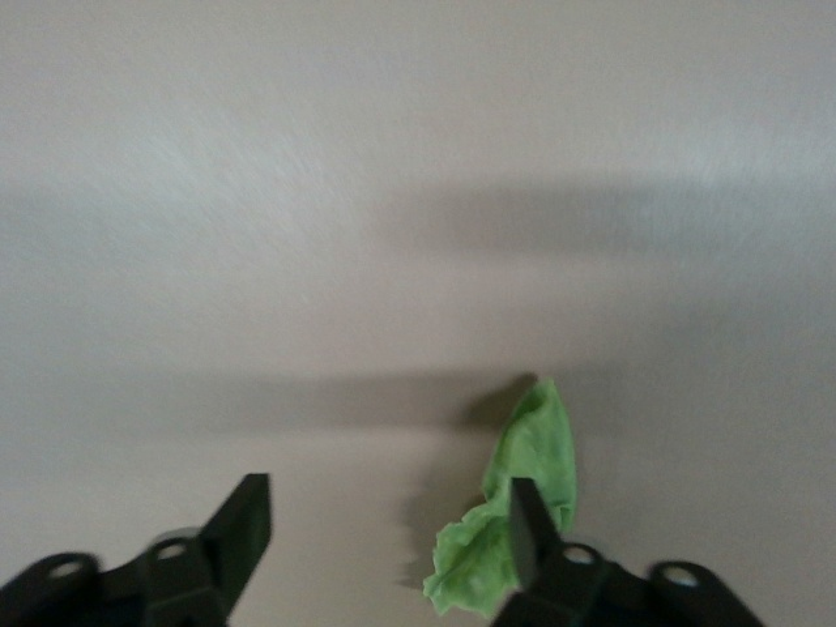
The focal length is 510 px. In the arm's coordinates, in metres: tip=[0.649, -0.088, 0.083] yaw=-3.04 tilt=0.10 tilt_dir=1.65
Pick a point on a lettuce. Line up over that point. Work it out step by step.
Lettuce: pixel (544, 443)
Going straight down, the gripper lands at: (401, 414)
Error right in the picture: about 0.060 m
Error up in the picture: about 0.000 m
Picture right, in the arm's axes = (cos(yaw), sin(yaw)) = (cos(-3.04), sin(-3.04)) = (-0.995, -0.101)
Picture up, in the arm's axes = (-sin(yaw), cos(yaw)) = (0.101, -0.995)
Move = error right * picture right + error up * picture up = 0.060 * (-0.995, -0.101) + 0.000 * (0.101, -0.995) = (-0.060, -0.006) m
Goal = tip + move = (0.649, -0.088) + (-0.060, -0.006) = (0.589, -0.094) m
Distance to move = sqrt((-0.060)^2 + (-0.006)^2) = 0.060 m
Lined up before the move (within 0.02 m)? 0.060 >= 0.02, so no
